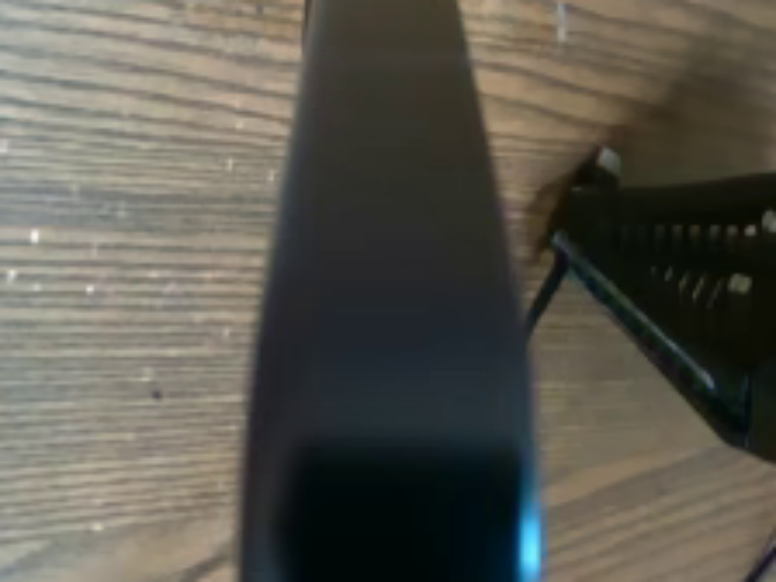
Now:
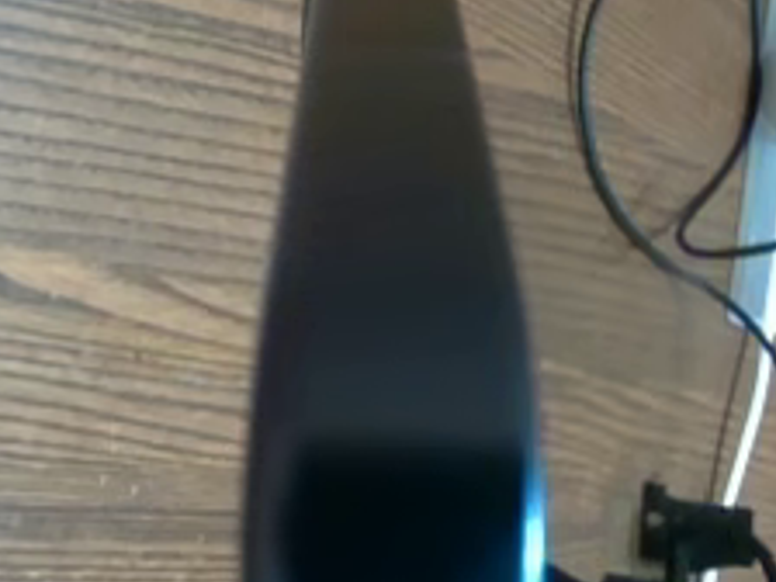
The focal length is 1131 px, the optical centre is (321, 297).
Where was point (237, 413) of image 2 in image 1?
hidden
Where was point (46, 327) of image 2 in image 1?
out of view
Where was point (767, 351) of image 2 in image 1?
out of view
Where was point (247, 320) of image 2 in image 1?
out of view
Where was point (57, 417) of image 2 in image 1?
[160, 86]
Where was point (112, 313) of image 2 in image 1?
out of view
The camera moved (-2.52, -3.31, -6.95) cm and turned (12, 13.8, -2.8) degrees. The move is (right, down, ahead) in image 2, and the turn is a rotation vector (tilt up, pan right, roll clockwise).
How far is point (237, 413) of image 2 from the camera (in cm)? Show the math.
In image 1: hidden, so can't triangulate
Depth by eye ≈ 38.2 cm
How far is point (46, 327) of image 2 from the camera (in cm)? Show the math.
In image 1: out of view, so can't triangulate
Depth by eye ≈ 32.5 cm
